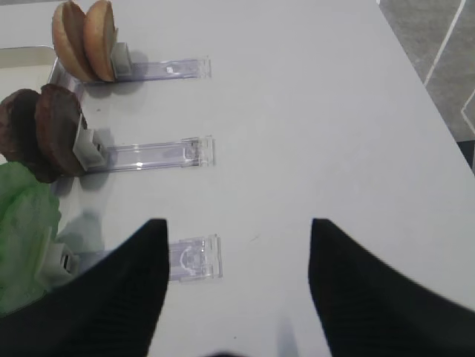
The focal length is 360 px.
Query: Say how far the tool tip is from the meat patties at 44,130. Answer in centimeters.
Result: 26.7 cm
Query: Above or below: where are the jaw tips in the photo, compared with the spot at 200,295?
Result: above
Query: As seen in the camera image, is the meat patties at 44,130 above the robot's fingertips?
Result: yes
